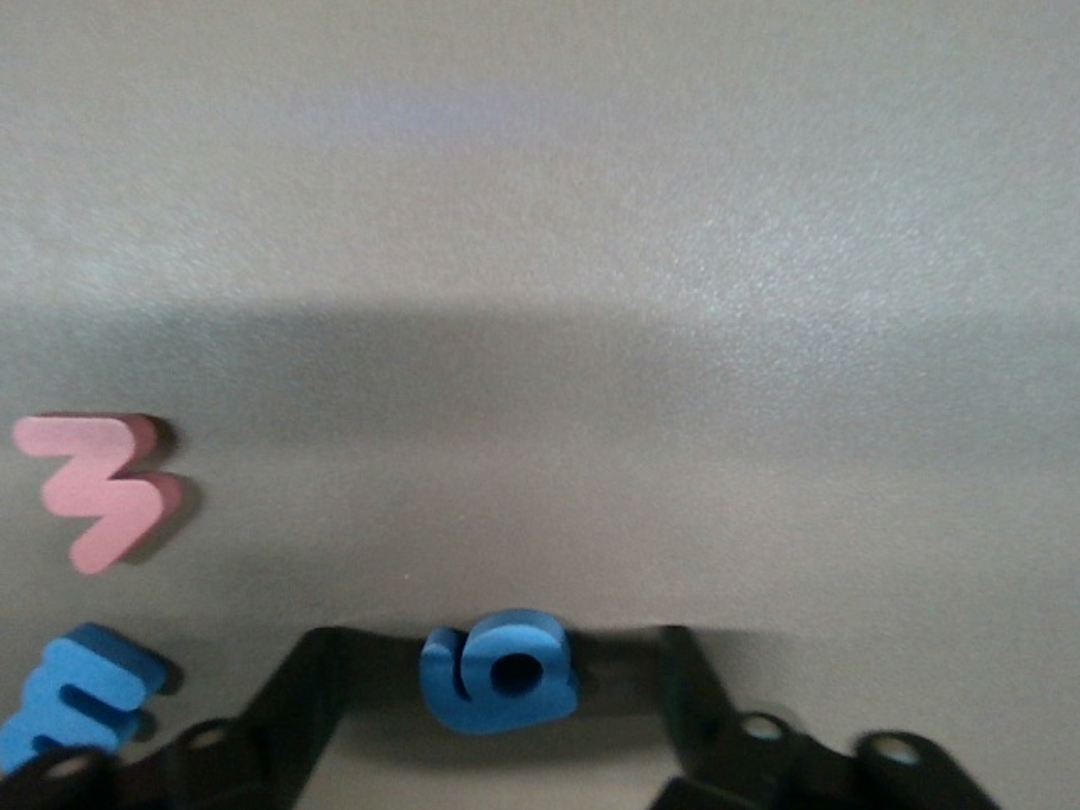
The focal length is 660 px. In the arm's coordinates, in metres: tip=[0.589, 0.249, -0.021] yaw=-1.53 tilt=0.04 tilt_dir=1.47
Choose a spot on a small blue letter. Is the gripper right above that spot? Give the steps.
Small blue letter: pixel (502, 674)
Going straight down, the gripper lands at: (500, 645)
Offset right in the image ≈ 0.002 m
Offset up in the image ≈ 0.002 m
Image right, in the arm's axes = (cos(yaw), sin(yaw)) = (cos(-1.53), sin(-1.53)) = (0.041, -0.999)
Image up, in the arm's axes = (-sin(yaw), cos(yaw)) = (0.999, 0.041)
Move = offset right × image right + offset up × image up = 0.002 × (0.041, -0.999) + 0.002 × (0.999, 0.041) = (0.002, -0.002) m
New position = tip + move = (0.589, 0.249) + (0.002, -0.002) = (0.591, 0.247) m
Distance to move = √(0.002² + (-0.002)²) = 0.003 m
Lined up (within 0.02 m)? 0.003 < 0.02, so yes
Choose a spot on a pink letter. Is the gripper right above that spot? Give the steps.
Pink letter: pixel (102, 486)
Going straight down, the gripper lands at: (500, 645)
Offset right in the image ≈ -0.082 m
Offset up in the image ≈ 0.046 m
Image right, in the arm's axes = (cos(yaw), sin(yaw)) = (cos(-1.53), sin(-1.53)) = (0.041, -0.999)
Image up, in the arm's axes = (-sin(yaw), cos(yaw)) = (0.999, 0.041)
Move = offset right × image right + offset up × image up = -0.082 × (0.041, -0.999) + 0.046 × (0.999, 0.041) = (0.043, 0.084) m
New position = tip + move = (0.589, 0.249) + (0.043, 0.084) = (0.632, 0.333) m
Distance to move = √(0.043² + 0.084²) = 0.094 m
Lined up (within 0.02 m)? 0.094 ≥ 0.02, so no
